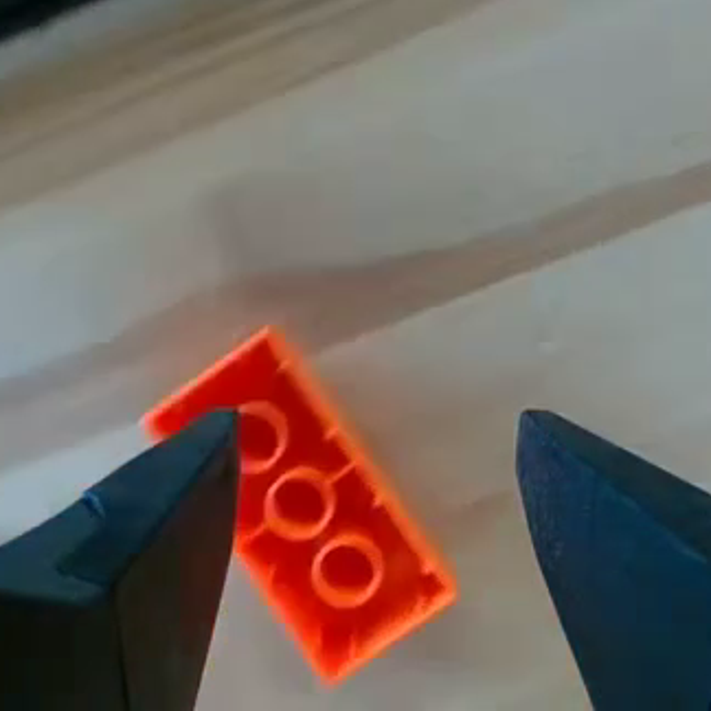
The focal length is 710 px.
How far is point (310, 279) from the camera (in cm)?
15.8
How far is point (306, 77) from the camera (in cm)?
15.8
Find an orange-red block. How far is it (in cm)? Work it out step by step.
Position in the image: (303, 512)
Edge pixels: (208, 370), (395, 640)
Size in the image = √((395 - 208)² + (640 - 370)²) = 328 px
Physical size ≈ 6.4 cm
Distance = focal length · physical size / size in the image = 710 · 6.4 / 328 = 13.9 cm
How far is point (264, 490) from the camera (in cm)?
14.2
